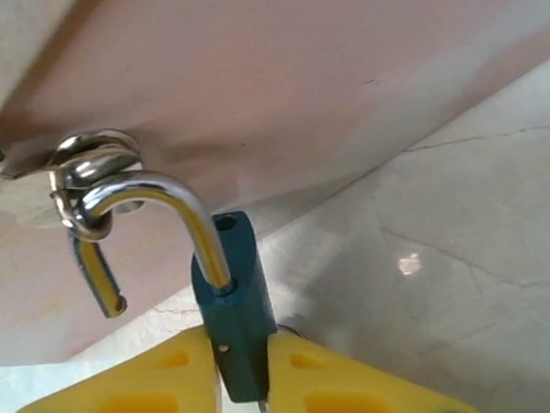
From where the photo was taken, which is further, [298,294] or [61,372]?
[61,372]

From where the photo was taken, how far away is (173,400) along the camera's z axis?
0.071 meters

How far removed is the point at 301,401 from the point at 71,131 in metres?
0.047

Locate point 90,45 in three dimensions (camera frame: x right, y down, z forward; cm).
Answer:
(-2.2, -1.9, 5.8)

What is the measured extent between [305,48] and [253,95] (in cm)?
1.1

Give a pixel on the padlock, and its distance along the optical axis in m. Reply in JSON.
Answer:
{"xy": [235, 309], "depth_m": 0.080}

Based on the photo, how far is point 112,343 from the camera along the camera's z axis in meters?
0.158

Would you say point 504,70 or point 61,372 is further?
point 61,372

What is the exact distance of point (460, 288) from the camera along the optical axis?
0.093m

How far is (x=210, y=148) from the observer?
0.279ft

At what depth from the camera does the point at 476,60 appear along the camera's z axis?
8.3 cm

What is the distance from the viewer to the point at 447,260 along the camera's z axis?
0.095m

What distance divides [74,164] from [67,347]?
111 mm

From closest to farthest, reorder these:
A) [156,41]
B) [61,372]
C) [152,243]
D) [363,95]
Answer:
[156,41] → [363,95] → [152,243] → [61,372]

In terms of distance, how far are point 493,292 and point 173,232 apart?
0.060 metres

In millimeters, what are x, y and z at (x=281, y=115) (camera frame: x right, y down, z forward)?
(1, -15, 82)

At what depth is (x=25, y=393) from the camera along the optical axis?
19.1 cm

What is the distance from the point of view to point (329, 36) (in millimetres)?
69
